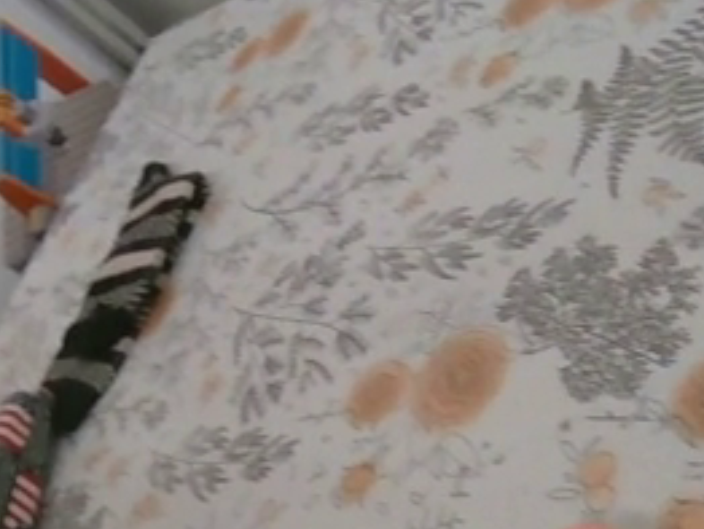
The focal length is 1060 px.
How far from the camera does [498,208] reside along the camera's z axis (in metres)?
0.419

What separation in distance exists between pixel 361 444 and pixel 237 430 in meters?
0.085

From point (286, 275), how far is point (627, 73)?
0.184 metres

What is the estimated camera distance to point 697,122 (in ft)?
1.206

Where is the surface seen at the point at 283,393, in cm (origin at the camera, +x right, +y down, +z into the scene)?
(-2.9, 5.6, 45.2)

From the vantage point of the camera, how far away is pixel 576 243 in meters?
0.375

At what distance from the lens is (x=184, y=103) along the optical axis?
73.9 cm

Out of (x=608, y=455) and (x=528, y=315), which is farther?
(x=528, y=315)

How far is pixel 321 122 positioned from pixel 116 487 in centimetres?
21.7

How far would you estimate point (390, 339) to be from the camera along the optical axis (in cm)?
42.0

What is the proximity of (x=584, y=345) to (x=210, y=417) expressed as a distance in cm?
20.3

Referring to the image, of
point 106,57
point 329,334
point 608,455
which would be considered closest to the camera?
point 608,455

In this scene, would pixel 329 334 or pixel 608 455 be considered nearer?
pixel 608 455

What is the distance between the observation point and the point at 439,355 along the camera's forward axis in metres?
0.393

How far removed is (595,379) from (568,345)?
0.069 feet

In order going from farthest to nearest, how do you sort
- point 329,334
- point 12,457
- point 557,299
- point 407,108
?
point 12,457 → point 407,108 → point 329,334 → point 557,299

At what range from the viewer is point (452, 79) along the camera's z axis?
501 millimetres

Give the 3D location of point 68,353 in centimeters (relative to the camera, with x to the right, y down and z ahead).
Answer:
(-16.5, 5.2, 61.6)

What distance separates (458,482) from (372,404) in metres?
0.066

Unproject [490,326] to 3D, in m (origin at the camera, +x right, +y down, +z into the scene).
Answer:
(0.050, 0.023, 0.383)

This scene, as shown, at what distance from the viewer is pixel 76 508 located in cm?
52.7

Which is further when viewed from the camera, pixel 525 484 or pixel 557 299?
pixel 557 299

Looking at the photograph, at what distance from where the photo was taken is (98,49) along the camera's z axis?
934 mm
